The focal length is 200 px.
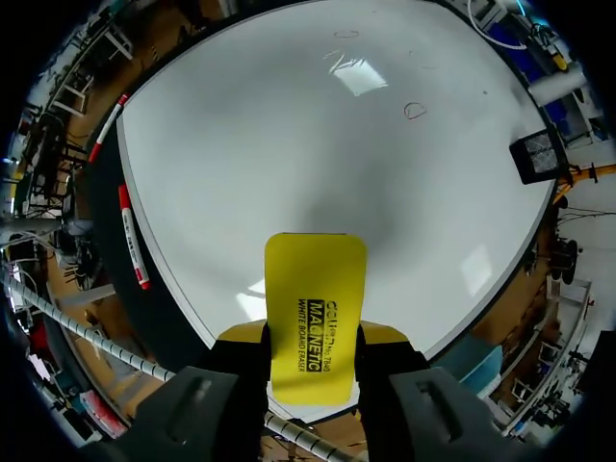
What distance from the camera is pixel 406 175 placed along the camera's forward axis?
188mm

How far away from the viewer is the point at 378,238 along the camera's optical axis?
0.189m

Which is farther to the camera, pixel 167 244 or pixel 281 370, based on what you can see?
pixel 167 244

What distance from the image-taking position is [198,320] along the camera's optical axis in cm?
18.7

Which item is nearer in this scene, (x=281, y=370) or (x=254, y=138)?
(x=281, y=370)

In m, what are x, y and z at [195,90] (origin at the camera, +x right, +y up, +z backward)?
(-0.155, 0.191, -0.183)

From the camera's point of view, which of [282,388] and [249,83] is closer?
[282,388]

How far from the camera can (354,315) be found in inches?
3.54

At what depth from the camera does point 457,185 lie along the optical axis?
7.46 inches

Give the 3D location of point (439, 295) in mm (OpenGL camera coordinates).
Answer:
(143, -67, -192)

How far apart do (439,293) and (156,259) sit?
1.079 ft

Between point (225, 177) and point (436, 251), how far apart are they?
234 mm

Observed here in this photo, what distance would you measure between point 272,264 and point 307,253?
0.055ft

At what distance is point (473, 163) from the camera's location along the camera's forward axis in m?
0.189

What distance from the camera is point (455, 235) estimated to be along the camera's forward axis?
0.625 ft

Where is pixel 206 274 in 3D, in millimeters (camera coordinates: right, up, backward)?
(-110, -40, -186)

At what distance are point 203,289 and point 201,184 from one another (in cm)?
11.0

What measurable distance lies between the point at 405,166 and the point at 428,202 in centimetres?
4.6

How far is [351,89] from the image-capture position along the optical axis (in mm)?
186

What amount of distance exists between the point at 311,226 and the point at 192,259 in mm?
129

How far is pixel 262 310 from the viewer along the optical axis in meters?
0.188
